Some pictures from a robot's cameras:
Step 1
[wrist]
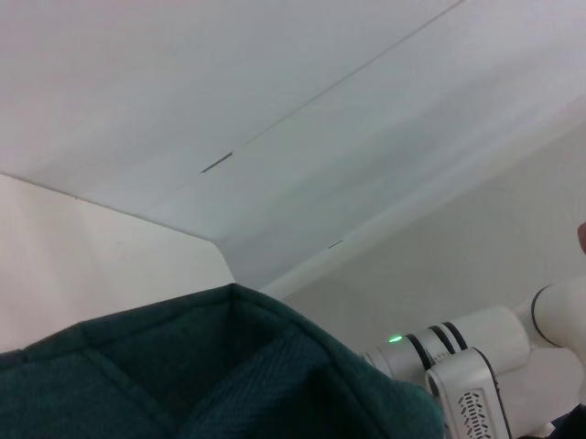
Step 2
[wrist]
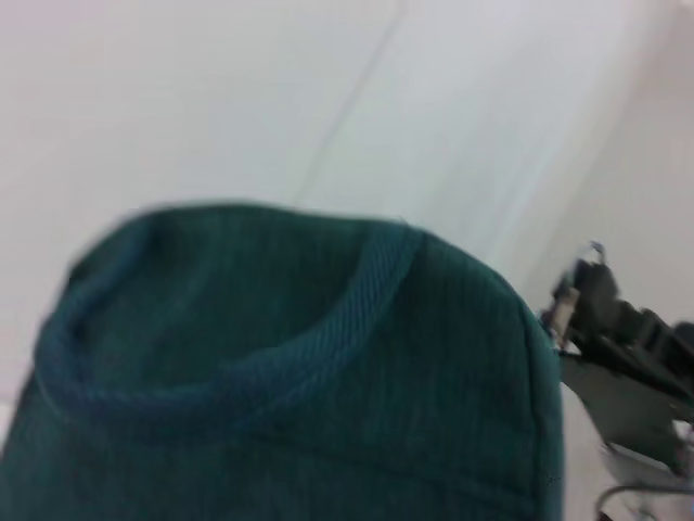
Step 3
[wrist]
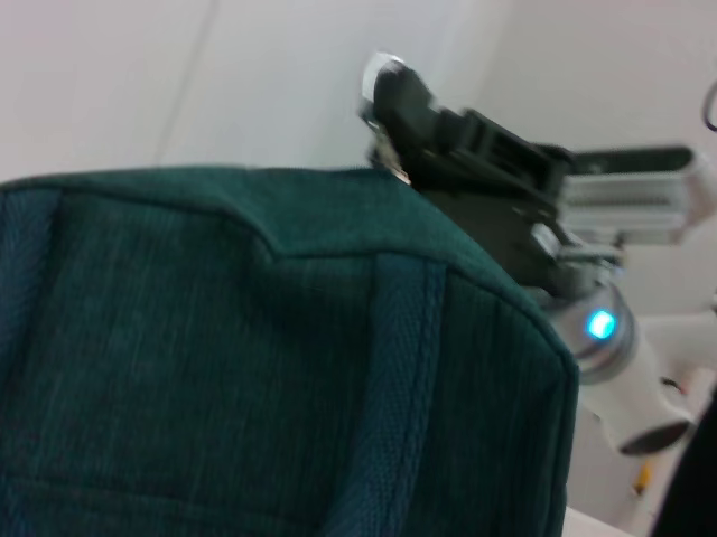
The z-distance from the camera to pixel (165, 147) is 0.59m.
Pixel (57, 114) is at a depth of 0.47m.
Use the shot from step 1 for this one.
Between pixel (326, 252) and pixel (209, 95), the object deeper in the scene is pixel (326, 252).
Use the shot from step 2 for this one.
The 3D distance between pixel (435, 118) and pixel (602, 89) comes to 0.63m.
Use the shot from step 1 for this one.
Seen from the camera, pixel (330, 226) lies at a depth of 1.15m.
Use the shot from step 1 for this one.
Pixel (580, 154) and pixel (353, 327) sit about 0.73m from each other.
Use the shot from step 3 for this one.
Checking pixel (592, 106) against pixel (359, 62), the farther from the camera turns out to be pixel (592, 106).
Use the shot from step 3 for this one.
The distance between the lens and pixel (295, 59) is 0.72m.
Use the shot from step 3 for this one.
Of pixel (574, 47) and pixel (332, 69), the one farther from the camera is pixel (574, 47).
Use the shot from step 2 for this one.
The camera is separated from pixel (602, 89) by 1.28m.
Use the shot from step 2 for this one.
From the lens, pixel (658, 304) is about 1.41m away.
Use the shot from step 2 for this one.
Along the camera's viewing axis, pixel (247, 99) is 0.54m out.
